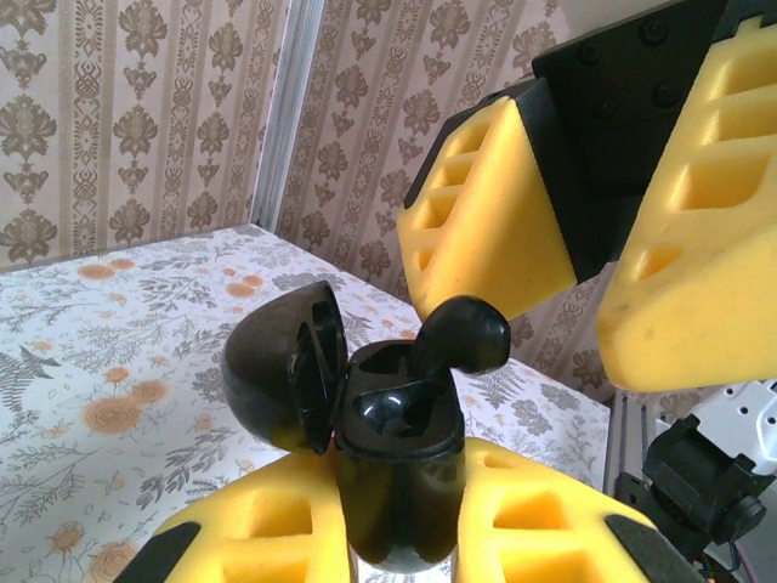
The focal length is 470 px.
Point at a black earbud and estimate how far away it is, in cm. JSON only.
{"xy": [465, 334], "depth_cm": 8.5}
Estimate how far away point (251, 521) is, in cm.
6.7
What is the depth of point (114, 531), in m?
0.33
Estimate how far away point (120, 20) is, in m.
0.58
